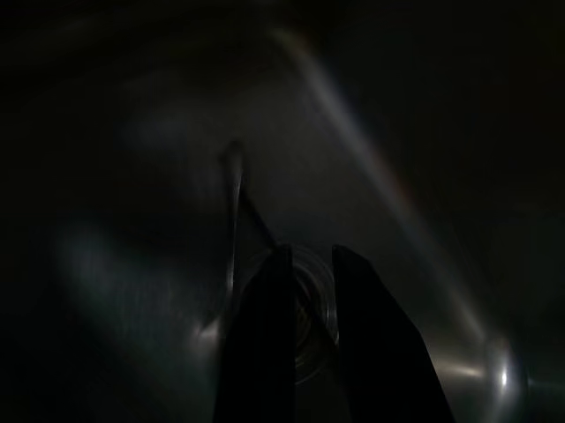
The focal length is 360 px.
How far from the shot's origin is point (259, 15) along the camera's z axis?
0.901ft

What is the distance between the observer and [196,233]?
0.234 metres

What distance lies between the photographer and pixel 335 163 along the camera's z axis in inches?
11.70

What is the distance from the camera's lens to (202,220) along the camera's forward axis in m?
0.237

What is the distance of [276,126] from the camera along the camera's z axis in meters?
0.283

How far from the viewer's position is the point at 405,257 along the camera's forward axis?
308 millimetres

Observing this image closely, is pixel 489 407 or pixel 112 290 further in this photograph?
pixel 489 407

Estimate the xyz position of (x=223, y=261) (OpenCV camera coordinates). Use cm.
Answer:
(-3.9, 3.8, 23.9)

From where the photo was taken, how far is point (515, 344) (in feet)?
1.019

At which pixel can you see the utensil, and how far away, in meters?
(235, 190), 0.249 meters

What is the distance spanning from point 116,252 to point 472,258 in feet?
0.929

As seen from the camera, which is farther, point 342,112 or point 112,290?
point 342,112

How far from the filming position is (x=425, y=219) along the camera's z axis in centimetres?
31.0

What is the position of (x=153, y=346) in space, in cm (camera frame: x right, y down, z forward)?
(-7.8, 8.6, 21.3)

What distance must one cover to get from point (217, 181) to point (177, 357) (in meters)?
0.115

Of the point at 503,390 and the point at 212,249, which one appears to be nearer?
the point at 212,249

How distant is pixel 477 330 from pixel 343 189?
0.177 m

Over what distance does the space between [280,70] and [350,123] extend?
0.074 meters
